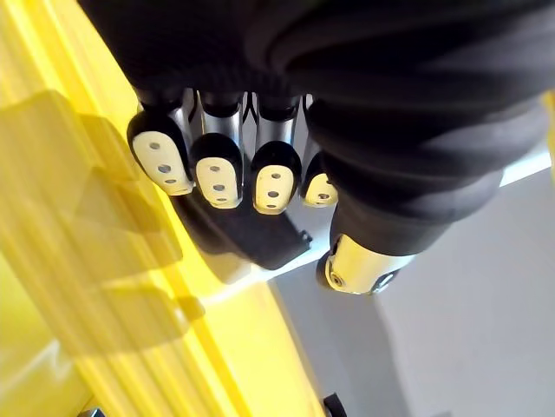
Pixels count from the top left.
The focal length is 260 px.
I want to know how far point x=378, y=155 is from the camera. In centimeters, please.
5.6 cm
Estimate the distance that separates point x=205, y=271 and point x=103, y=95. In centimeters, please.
9.0 cm
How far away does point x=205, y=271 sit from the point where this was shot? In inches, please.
5.4 in
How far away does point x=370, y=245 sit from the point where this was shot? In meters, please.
0.087 m
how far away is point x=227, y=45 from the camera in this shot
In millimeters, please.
63 mm
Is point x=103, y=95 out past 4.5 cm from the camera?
Yes
